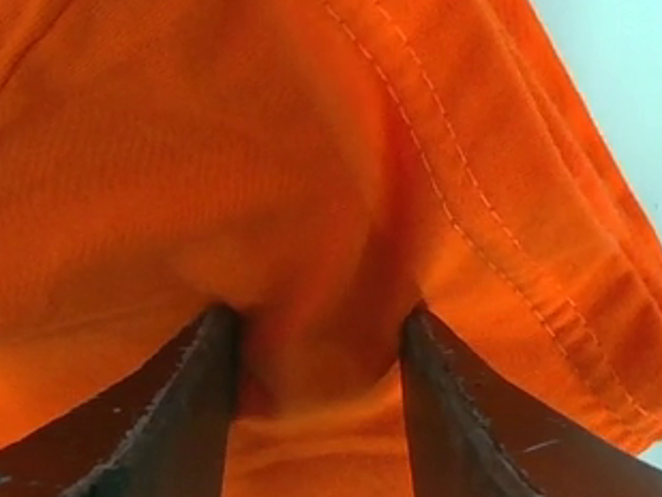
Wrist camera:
Operator: what depth is pixel (x=230, y=181) at
I need it in cm. A rough figure will do.
Robot: 14 cm.
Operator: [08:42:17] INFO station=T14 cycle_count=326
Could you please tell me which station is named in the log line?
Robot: T14
Operator: What's the camera's distance to pixel (x=211, y=343), in cm? A rough figure will do.
Robot: 13 cm.
Operator: Is the orange cloth near (x=56, y=80) more than 20 cm from where the picture was taken? Write 1 for yes and 0 for no.
Robot: 0
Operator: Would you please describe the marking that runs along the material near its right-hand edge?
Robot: Two parallel lines of stitching
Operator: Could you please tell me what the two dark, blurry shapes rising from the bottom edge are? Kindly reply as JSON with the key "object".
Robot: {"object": "gripper fingers"}
Operator: How far away does pixel (x=91, y=294) sit from the point where this was shot, in cm? A rough figure will do.
Robot: 15 cm.
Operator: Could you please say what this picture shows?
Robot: A close-up from a gripper's camera shows two dark fingers against a piece of bright orange fabric lying on a pale surface.
